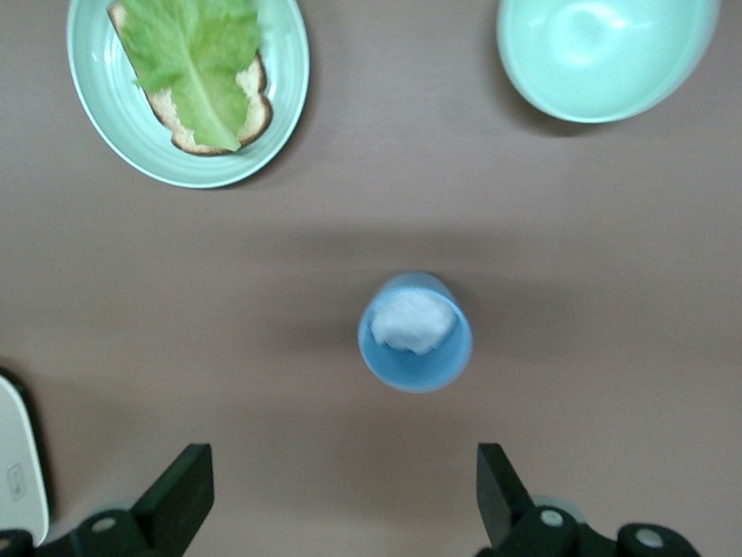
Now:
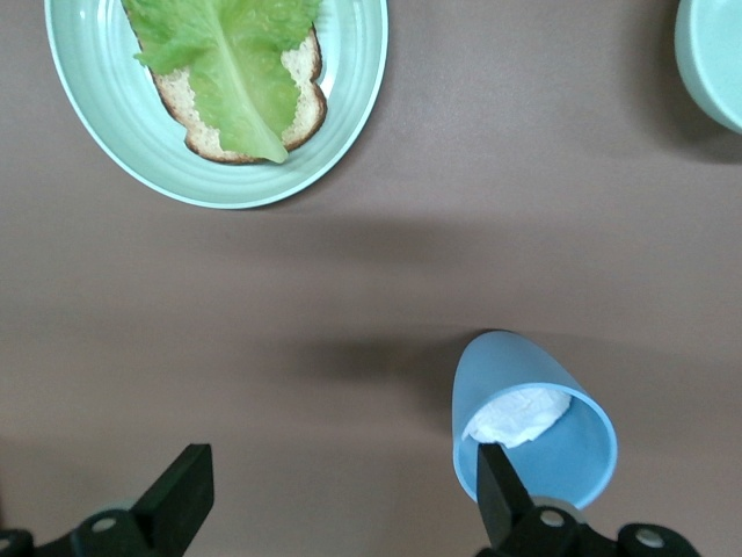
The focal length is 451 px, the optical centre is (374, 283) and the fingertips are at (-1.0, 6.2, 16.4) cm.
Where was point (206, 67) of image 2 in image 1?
[183, 87]
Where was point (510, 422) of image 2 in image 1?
[413, 331]
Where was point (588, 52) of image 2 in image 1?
[458, 60]
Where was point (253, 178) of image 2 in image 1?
[222, 165]
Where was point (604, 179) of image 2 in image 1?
[478, 153]
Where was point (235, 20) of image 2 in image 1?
[201, 53]
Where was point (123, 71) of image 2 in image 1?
[125, 93]
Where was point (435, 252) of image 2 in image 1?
[360, 214]
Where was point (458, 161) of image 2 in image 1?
[371, 145]
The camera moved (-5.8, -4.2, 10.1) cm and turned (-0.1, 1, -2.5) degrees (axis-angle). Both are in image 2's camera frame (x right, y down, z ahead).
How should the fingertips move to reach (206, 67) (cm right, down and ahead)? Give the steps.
Match in image 1: (183, 87)
Lens distortion: small, but there's too little parallax to triangulate reliably
Depth by eye: about 25.3 cm
Right of the camera = (x - centre x) * depth / focal length = (206 - 374) * 25.3 / 451 = -9.4 cm
Down from the camera = (y - centre y) * depth / focal length = (67 - 283) * 25.3 / 451 = -12.1 cm
Offset = (right, down, depth) - fingertips = (-9.4, -12.1, 25.3) - (-1.0, 6.2, 16.4) = (-8.4, -18.3, 8.9) cm
Would the fingertips close on that exact spot? no
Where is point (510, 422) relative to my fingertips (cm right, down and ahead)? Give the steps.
Match in image 1: (413, 331)
Lens distortion: small
Corrected for the turn = (413, 331) rotated by (0.1, -1, 2.5) degrees = (403, 332)
Parallax in x = 403 - 510 = -107 px
Pixels from centre = 403 - 374 = 29 px
Depth = (focal length * move right - pixels from centre * move ahead) / parallax = (451 * (-5.8) - 29 * 10.1) / (-107) = (-2615.8 - 292.9) / (-107) = -2908.7 / (-107) = 27.2 cm
Right of the camera: about 8.3 cm
Down from the camera: about 8.5 cm
Offset = (right, down, depth) - fingertips = (8.3, 8.5, 27.2) - (-1.0, 6.2, 16.4) = (9.3, 2.3, 10.8) cm
Would the fingertips close on that exact spot? no
